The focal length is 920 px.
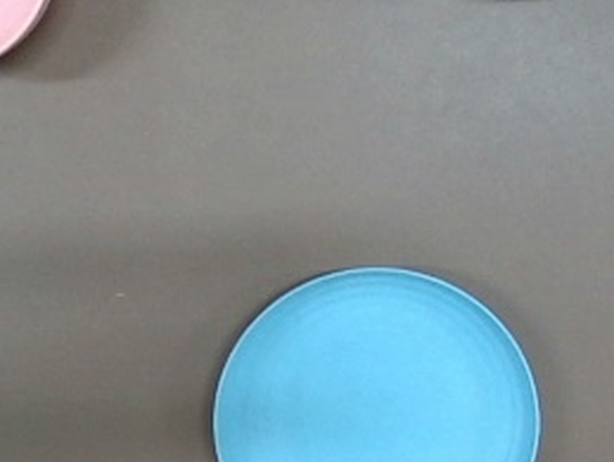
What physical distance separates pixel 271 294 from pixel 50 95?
0.177m

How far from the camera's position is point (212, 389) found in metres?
0.584

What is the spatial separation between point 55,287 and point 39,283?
0.035ft

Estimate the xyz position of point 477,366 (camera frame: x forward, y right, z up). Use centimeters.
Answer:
(56.8, 10.8, -8.5)

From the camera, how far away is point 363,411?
1.889ft

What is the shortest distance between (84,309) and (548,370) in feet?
0.970

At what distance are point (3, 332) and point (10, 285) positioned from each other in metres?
0.031

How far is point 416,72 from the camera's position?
0.556 metres

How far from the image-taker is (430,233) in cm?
56.4

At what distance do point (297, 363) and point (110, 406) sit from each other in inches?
4.92

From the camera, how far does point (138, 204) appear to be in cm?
57.6

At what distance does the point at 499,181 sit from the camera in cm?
55.8

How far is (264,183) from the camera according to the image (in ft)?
1.867

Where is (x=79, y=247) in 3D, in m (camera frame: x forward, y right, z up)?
(0.581, -0.140, -0.012)

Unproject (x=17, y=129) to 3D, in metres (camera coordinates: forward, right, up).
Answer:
(0.577, -0.174, 0.060)

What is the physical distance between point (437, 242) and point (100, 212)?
20.8 cm

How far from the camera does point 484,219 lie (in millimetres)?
561

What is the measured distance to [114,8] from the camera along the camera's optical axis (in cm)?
56.6
